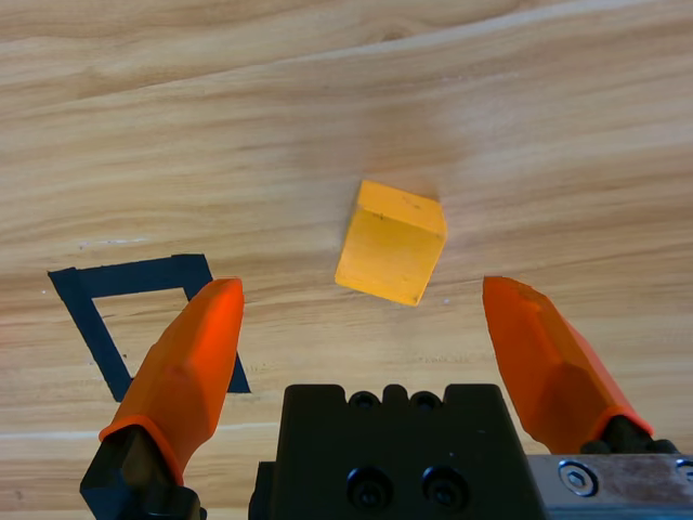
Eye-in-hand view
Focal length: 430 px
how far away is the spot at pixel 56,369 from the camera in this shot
11.4 inches.
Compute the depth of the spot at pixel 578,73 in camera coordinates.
7.0 inches.
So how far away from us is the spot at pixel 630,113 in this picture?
7.2 inches.
